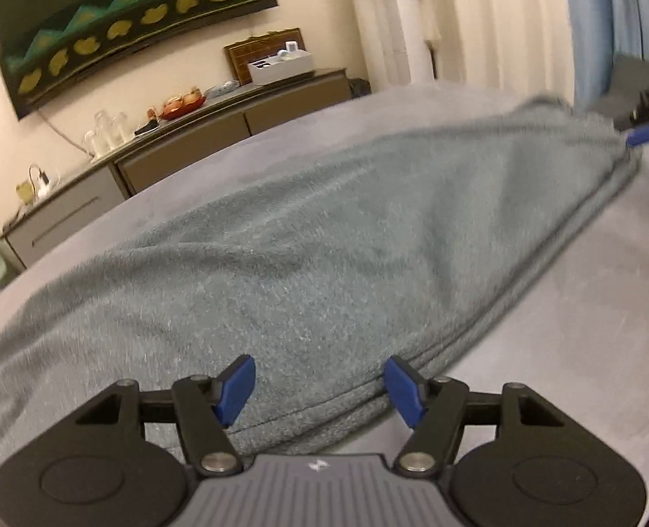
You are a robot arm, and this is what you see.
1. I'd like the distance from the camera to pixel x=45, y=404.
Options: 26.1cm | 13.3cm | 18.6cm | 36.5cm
18.6cm
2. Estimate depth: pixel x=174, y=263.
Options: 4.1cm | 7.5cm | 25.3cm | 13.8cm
25.3cm
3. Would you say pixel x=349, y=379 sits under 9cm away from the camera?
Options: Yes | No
No
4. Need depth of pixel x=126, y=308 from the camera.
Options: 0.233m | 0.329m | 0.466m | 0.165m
0.233m
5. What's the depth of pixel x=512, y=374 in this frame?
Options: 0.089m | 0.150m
0.150m
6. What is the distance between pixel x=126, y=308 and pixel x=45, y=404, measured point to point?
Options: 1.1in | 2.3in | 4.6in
4.6in
